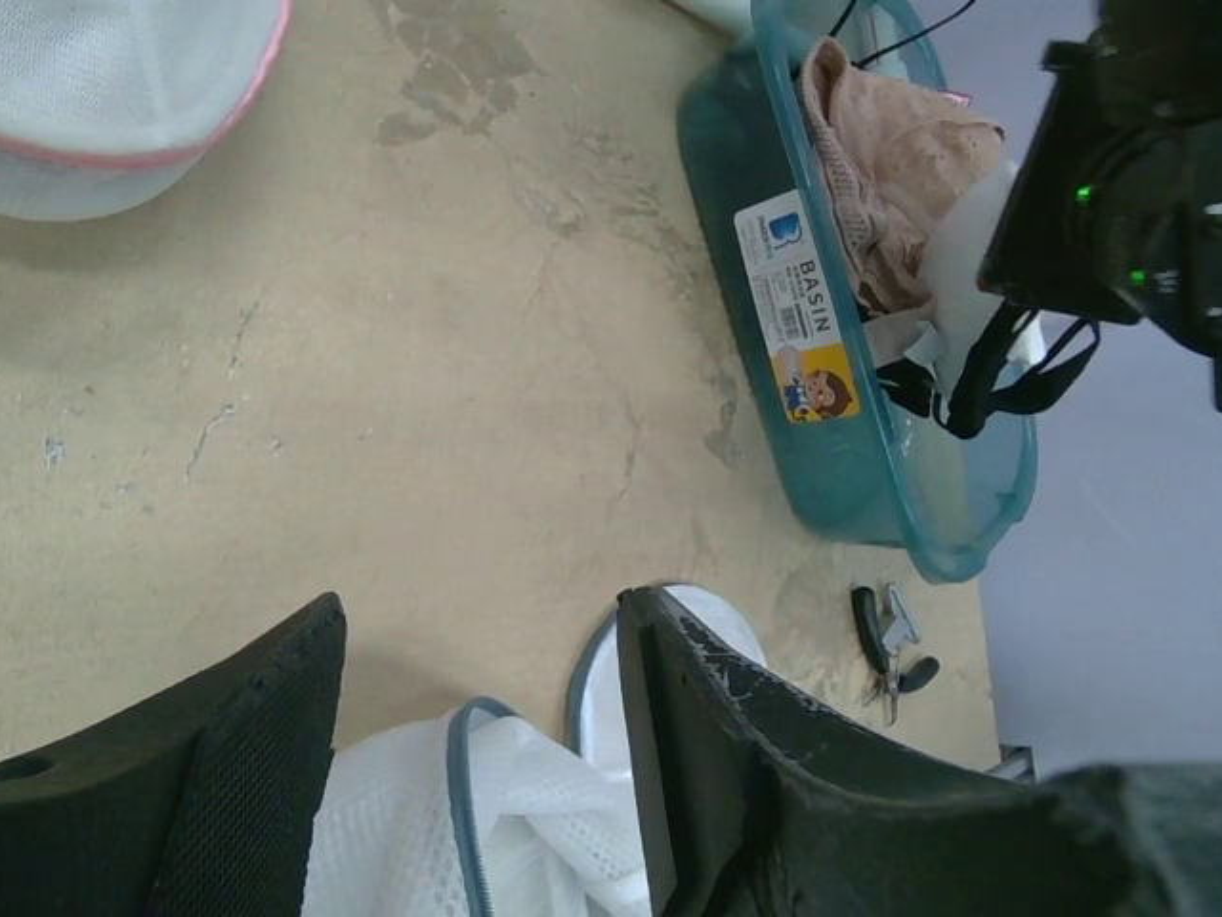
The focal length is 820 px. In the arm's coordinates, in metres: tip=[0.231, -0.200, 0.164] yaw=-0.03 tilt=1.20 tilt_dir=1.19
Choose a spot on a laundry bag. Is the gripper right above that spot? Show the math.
Laundry bag: pixel (33, 106)
Where the gripper would land: (186, 628)
Error right in the image ≈ -0.074 m
Error up in the image ≈ 0.102 m
Image right, in the arm's axes = (cos(yaw), sin(yaw)) = (cos(-0.03), sin(-0.03)) = (1.000, -0.030)
Image up, in the arm's axes = (-sin(yaw), cos(yaw)) = (0.030, 1.000)
Move = error right × image right + error up × image up = -0.074 × (1.000, -0.030) + 0.102 × (0.030, 1.000) = (-0.071, 0.104) m
New position = tip + move = (0.231, -0.200) + (-0.071, 0.104) = (0.160, -0.096) m
Distance to move = √((-0.071)² + 0.104²) = 0.126 m
Lined up (within 0.02 m)? 0.126 ≥ 0.02, so no
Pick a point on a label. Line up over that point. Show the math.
Label: pixel (797, 316)
Where the gripper would land: (186, 628)
Error right in the image ≈ 0.290 m
Error up in the image ≈ 0.177 m
Image right, in the arm's axes = (cos(yaw), sin(yaw)) = (cos(-0.03), sin(-0.03)) = (1.000, -0.030)
Image up, in the arm's axes = (-sin(yaw), cos(yaw)) = (0.030, 1.000)
Move = error right × image right + error up × image up = 0.290 × (1.000, -0.030) + 0.177 × (0.030, 1.000) = (0.295, 0.168) m
New position = tip + move = (0.231, -0.200) + (0.295, 0.168) = (0.526, -0.032) m
Distance to move = √(0.295² + 0.168²) = 0.339 m
Lined up before the move (within 0.02 m)? 0.339 ≥ 0.02, so no
